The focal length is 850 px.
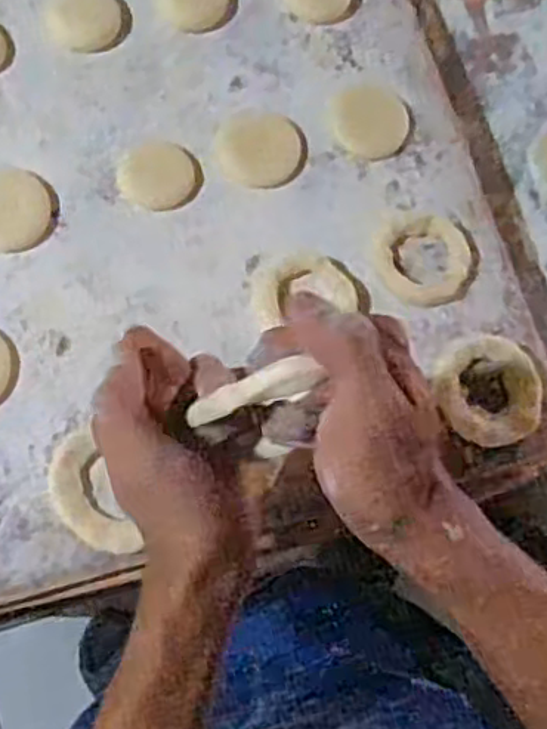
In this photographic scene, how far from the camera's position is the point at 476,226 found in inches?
21.21

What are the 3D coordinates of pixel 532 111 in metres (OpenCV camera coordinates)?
(0.183, -0.183, 0.633)

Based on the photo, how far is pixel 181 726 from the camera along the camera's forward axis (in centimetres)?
34.8

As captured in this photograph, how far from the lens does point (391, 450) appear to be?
32.6 centimetres

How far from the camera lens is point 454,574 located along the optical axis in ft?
1.147

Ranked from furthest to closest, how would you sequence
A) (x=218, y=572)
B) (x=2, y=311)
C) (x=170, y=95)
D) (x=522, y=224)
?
(x=522, y=224) → (x=170, y=95) → (x=2, y=311) → (x=218, y=572)

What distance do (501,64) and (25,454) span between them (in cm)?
44.3

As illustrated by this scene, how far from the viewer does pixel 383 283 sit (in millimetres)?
518

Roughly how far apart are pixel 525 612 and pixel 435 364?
187 mm

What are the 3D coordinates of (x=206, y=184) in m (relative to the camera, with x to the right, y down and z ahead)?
(-0.042, -0.111, 0.517)

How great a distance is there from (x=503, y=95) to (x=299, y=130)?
18.5cm

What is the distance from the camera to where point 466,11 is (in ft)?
2.111

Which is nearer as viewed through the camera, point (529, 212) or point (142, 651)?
point (142, 651)

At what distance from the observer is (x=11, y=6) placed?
1.712 feet

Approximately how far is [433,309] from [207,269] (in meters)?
0.137

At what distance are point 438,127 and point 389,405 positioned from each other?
0.292 metres

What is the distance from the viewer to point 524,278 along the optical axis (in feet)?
1.938

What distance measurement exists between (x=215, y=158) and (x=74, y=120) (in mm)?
91

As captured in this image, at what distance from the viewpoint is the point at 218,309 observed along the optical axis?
495 millimetres

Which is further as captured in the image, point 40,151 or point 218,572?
point 40,151

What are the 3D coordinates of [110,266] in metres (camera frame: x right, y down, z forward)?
(-0.097, -0.058, 0.494)

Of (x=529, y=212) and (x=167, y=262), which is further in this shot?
(x=529, y=212)

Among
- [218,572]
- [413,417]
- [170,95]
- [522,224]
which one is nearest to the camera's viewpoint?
[413,417]
